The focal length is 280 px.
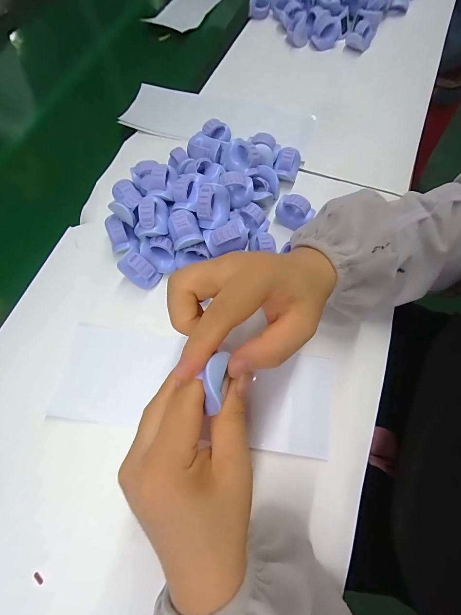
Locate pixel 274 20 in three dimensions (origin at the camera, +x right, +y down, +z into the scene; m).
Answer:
(0.073, -0.482, 0.468)

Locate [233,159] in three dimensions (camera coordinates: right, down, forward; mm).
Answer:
(3, -159, 299)

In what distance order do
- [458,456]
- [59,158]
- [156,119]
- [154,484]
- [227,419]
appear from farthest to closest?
[59,158]
[156,119]
[458,456]
[227,419]
[154,484]

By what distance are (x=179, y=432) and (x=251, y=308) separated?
0.254 feet

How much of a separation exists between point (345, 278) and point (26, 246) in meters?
1.49

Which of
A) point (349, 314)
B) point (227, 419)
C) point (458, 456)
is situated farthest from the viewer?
point (458, 456)

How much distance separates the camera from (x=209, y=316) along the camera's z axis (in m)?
0.15

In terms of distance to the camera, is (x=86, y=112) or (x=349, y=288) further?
(x=86, y=112)

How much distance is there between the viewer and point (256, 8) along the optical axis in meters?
0.47

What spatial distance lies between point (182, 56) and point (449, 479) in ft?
2.56

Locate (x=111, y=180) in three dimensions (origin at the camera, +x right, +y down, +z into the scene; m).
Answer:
(-0.144, -0.153, 0.335)

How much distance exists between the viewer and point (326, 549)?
21.2cm

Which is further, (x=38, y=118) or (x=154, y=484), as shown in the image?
(x=38, y=118)

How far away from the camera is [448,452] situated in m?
0.32

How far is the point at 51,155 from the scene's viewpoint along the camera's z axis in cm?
105.3

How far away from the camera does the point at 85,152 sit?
3.503 feet

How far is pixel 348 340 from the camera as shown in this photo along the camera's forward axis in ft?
0.88

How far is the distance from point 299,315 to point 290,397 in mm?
115

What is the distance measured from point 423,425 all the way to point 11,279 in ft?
5.29

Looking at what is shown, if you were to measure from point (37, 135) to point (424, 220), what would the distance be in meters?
1.26

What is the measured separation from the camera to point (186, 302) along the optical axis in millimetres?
161

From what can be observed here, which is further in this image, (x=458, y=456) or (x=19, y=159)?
(x=19, y=159)

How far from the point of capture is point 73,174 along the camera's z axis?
1124 millimetres
